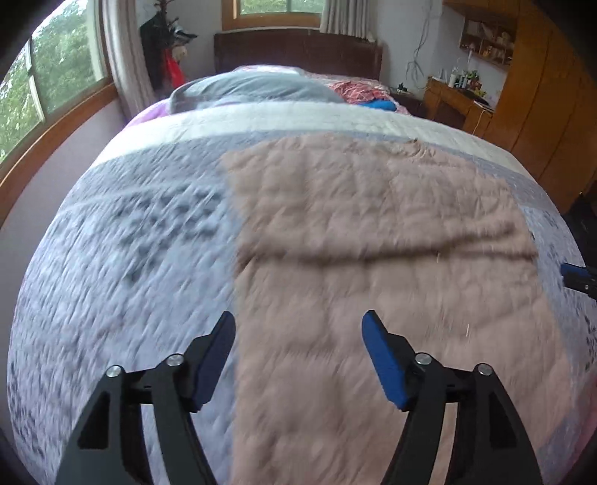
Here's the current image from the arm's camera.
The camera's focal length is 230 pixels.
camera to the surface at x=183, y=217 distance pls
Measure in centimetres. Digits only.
28
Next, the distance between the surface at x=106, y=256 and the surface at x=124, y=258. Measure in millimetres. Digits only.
40
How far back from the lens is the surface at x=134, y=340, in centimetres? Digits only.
18
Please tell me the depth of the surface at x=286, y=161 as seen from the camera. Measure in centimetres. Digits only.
32
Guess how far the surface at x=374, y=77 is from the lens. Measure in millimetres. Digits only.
1885
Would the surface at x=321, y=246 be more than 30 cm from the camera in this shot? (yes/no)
no
